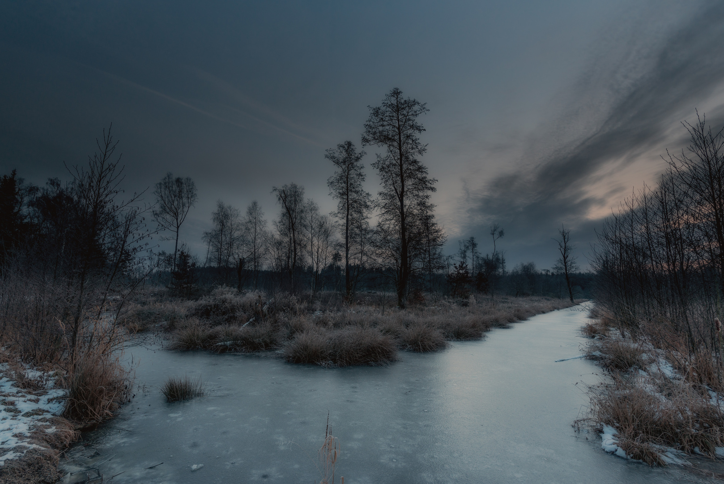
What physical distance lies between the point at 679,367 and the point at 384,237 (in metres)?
10.8

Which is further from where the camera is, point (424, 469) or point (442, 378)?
point (442, 378)

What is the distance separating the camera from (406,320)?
1120 centimetres

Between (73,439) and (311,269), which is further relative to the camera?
(311,269)

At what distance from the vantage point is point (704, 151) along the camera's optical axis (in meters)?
4.38

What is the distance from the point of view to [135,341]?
30.4ft

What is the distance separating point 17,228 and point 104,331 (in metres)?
16.7

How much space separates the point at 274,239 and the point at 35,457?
85.2 ft

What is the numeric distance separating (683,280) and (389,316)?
7.98m

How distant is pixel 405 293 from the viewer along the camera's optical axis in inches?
645

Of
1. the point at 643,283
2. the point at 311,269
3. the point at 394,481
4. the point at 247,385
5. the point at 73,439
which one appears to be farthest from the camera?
the point at 311,269

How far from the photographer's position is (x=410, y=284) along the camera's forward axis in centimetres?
1912

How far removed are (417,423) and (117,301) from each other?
7233 millimetres

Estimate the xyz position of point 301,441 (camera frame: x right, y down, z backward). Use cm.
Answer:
(-64, 211, -324)

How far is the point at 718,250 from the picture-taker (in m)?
4.36

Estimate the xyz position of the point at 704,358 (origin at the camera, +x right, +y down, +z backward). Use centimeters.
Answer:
(471, 160, -422)

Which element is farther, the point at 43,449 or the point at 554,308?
the point at 554,308

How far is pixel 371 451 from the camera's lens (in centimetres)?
306

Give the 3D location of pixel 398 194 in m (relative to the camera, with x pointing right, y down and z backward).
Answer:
(1.72, -2.20, -14.28)

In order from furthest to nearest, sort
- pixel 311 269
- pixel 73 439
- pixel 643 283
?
pixel 311 269, pixel 643 283, pixel 73 439

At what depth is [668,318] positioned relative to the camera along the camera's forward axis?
5.50 meters

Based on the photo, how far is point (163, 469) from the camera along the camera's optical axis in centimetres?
268

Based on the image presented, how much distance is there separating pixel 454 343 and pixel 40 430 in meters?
9.67
